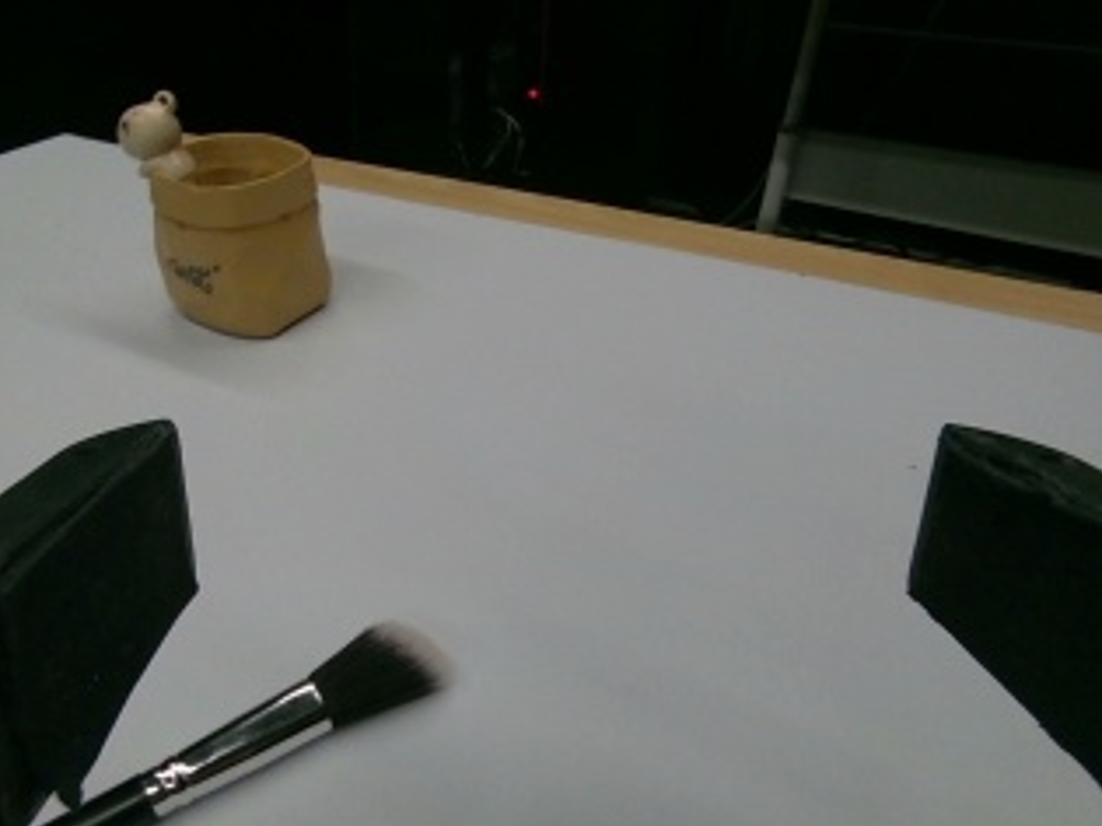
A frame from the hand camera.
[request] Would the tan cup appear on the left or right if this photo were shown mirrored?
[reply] Right.
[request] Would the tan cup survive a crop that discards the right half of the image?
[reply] Yes.
